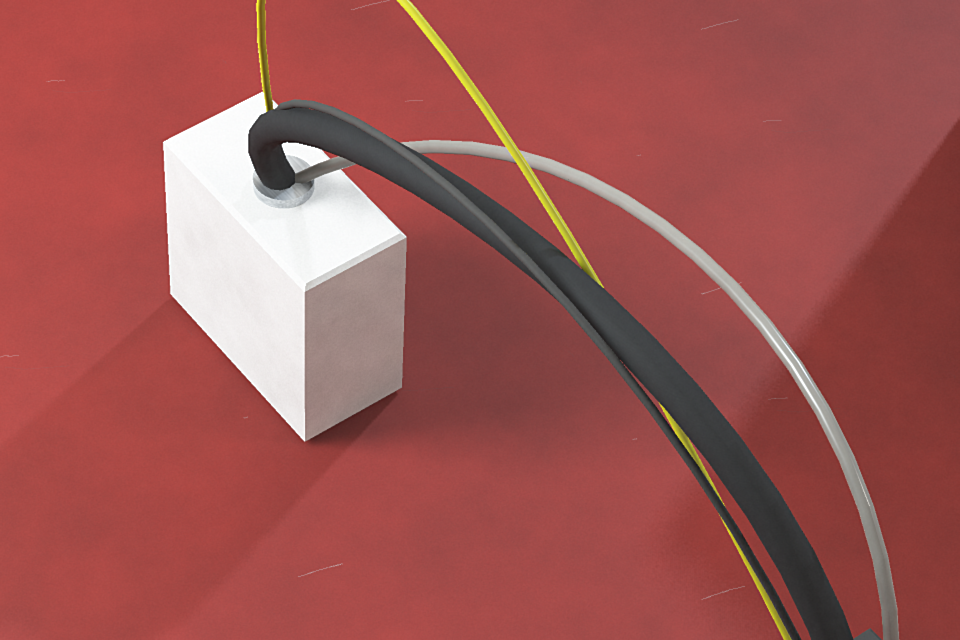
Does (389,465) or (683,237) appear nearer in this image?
(683,237)

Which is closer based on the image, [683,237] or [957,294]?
[683,237]

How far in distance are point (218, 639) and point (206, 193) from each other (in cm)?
18.1

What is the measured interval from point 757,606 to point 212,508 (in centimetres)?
22.6

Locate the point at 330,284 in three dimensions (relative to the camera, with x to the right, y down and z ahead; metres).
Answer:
(-0.060, -0.014, 1.361)

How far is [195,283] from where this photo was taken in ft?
4.74

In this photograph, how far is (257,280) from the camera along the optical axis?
1.39 m

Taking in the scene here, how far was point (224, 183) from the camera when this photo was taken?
138.6 cm

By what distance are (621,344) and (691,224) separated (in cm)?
38.7

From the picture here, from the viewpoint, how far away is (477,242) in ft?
4.93

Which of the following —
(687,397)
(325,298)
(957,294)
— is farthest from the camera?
(957,294)

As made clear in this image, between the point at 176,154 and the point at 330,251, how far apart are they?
0.08 meters

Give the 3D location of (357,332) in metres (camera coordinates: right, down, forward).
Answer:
(-0.050, 0.005, 1.396)

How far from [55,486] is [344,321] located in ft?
0.46

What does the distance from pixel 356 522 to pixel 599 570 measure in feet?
0.33

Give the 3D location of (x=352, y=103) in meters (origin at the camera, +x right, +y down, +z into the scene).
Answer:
(-0.058, -0.099, 1.555)

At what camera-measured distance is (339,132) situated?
124.6 centimetres

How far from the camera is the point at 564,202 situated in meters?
1.52

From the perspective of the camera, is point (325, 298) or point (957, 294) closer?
point (325, 298)

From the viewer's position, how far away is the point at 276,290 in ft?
4.51

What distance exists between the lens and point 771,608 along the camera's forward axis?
46.77 inches

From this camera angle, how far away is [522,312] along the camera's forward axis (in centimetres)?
147.8

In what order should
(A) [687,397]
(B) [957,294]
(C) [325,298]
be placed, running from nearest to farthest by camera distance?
(A) [687,397] < (C) [325,298] < (B) [957,294]
